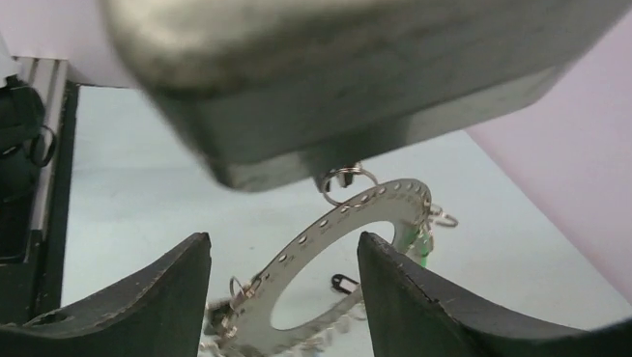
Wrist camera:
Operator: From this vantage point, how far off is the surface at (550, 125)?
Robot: 71.2 cm
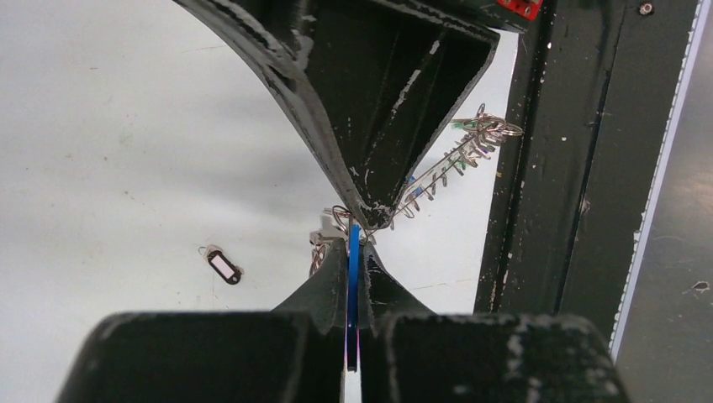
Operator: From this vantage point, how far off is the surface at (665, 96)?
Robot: 33.5 cm
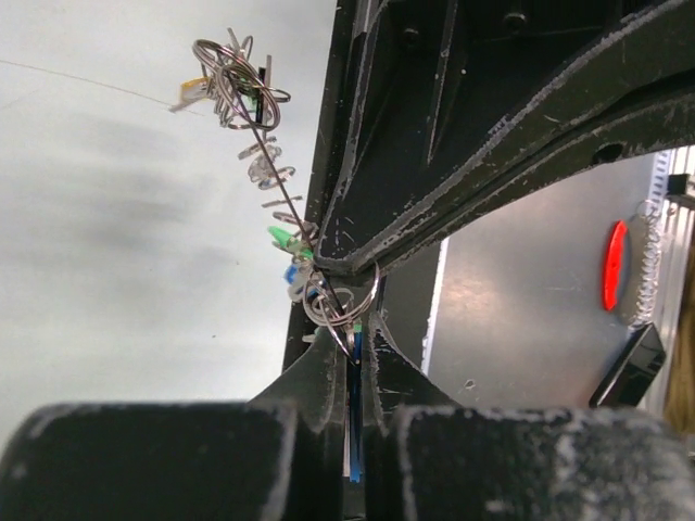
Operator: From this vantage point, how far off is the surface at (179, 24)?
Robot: 34.9 cm
